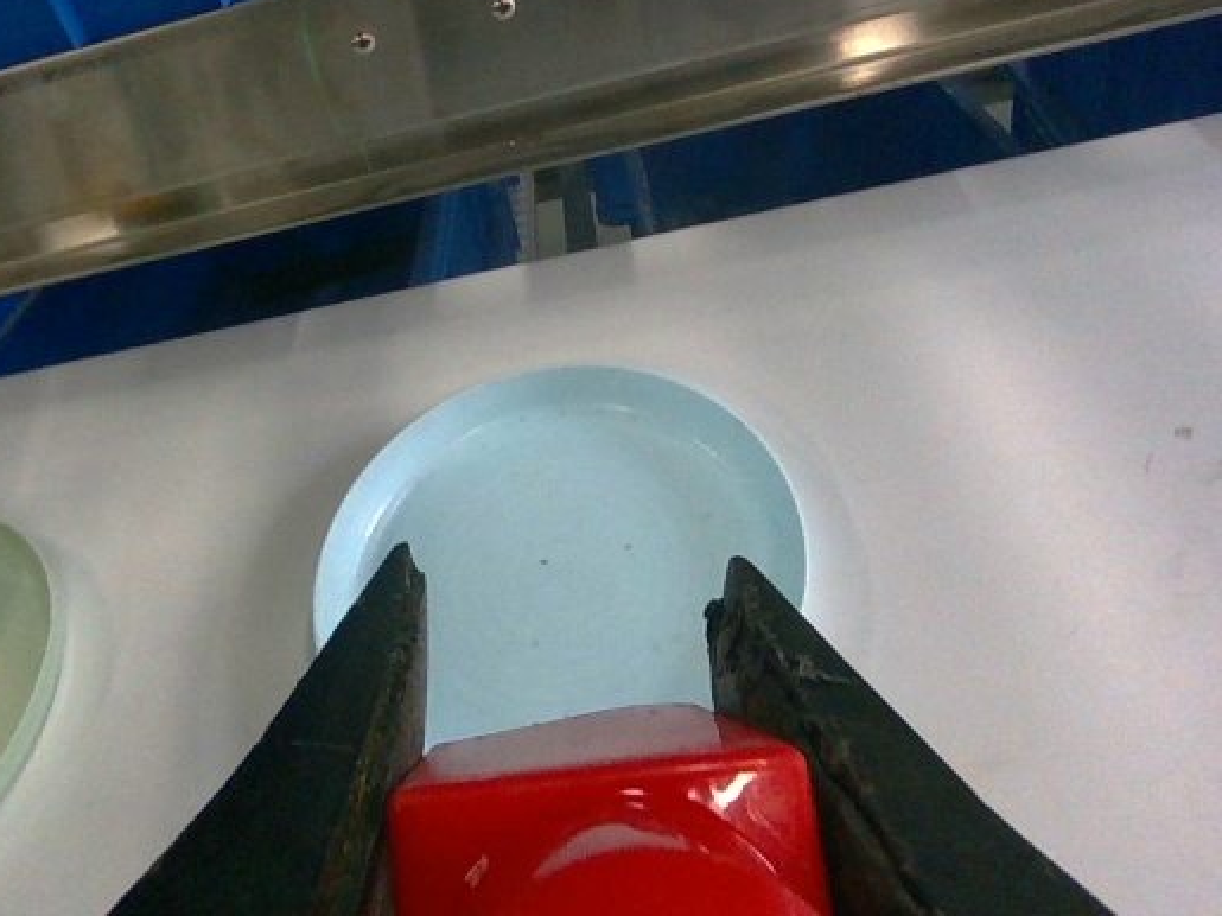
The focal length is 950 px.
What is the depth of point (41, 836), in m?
0.348
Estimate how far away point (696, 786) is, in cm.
6.8
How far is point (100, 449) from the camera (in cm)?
49.6
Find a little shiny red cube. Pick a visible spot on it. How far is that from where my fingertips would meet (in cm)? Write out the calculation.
Where the fingertips would meet: at (563, 579), depth ≈ 10.1 cm
Little shiny red cube: at (608, 817), depth ≈ 6.7 cm
Forward = object depth - fingertip depth = 6.7 - 10.1 = -3.4 cm
Right of the fingertips ≈ 0.0 cm
Down from the fingertips ≈ 0.9 cm
Straight-line distance = √(forward² + right² + down²) = √((-3.4)² + 0.0² + 0.9²) = 3.5 cm
